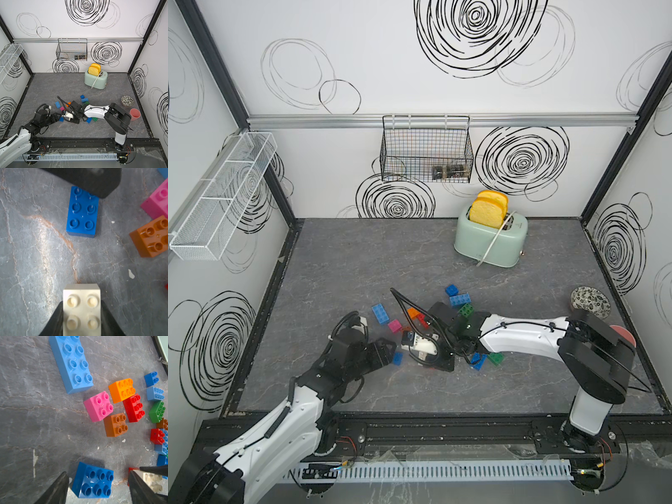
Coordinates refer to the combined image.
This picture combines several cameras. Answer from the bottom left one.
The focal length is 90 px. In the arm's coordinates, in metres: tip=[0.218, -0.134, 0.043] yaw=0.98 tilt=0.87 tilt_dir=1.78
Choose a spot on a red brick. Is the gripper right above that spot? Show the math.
Red brick: pixel (134, 408)
Spot straight below the gripper: (88, 469)
Error right in the image ≈ 0.105 m
Error up in the image ≈ 0.084 m
Image right, in the arm's axes = (cos(yaw), sin(yaw)) = (cos(0.98), sin(0.98)) = (0.557, 0.830)
Image up, in the arm's axes = (-sin(yaw), cos(yaw)) = (-0.830, 0.557)
Move = error right × image right + error up × image up = 0.105 × (0.557, 0.830) + 0.084 × (-0.830, 0.557) = (-0.011, 0.134) m
New position = tip + move = (0.218, -0.134) + (-0.011, 0.134) = (0.207, 0.000) m
Length of the move = √((-0.011)² + 0.134²) = 0.134 m
Lined up (within 0.02 m)? 0.134 ≥ 0.02, so no
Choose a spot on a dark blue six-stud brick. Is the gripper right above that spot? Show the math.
Dark blue six-stud brick: pixel (93, 480)
Spot straight below the gripper: (88, 469)
Error right in the image ≈ 0.006 m
Error up in the image ≈ -0.013 m
Image right, in the arm's axes = (cos(yaw), sin(yaw)) = (cos(0.98), sin(0.98)) = (0.557, 0.830)
Image up, in the arm's axes = (-sin(yaw), cos(yaw)) = (-0.830, 0.557)
Move = error right × image right + error up × image up = 0.006 × (0.557, 0.830) + (-0.013) × (-0.830, 0.557) = (0.014, -0.002) m
New position = tip + move = (0.218, -0.134) + (0.014, -0.002) = (0.232, -0.136) m
Length of the move = √(0.014² + (-0.002)²) = 0.014 m
Lined up (within 0.02 m)? 0.014 < 0.02, so yes
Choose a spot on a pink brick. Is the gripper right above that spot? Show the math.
Pink brick: pixel (97, 406)
Spot straight below the gripper: (88, 469)
Error right in the image ≈ 0.014 m
Error up in the image ≈ 0.072 m
Image right, in the arm's axes = (cos(yaw), sin(yaw)) = (cos(0.98), sin(0.98)) = (0.557, 0.830)
Image up, in the arm's axes = (-sin(yaw), cos(yaw)) = (-0.830, 0.557)
Move = error right × image right + error up × image up = 0.014 × (0.557, 0.830) + 0.072 × (-0.830, 0.557) = (-0.052, 0.052) m
New position = tip + move = (0.218, -0.134) + (-0.052, 0.052) = (0.166, -0.082) m
Length of the move = √((-0.052)² + 0.052²) = 0.074 m
Lined up (within 0.02 m)? 0.074 ≥ 0.02, so no
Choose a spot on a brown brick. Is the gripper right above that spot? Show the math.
Brown brick: pixel (115, 424)
Spot straight below the gripper: (88, 469)
Error right in the image ≈ 0.047 m
Error up in the image ≈ 0.050 m
Image right, in the arm's axes = (cos(yaw), sin(yaw)) = (cos(0.98), sin(0.98)) = (0.557, 0.830)
Image up, in the arm's axes = (-sin(yaw), cos(yaw)) = (-0.830, 0.557)
Move = error right × image right + error up × image up = 0.047 × (0.557, 0.830) + 0.050 × (-0.830, 0.557) = (-0.015, 0.067) m
New position = tip + move = (0.218, -0.134) + (-0.015, 0.067) = (0.203, -0.067) m
Length of the move = √((-0.015)² + 0.067²) = 0.069 m
Lined up (within 0.02 m)? 0.069 ≥ 0.02, so no
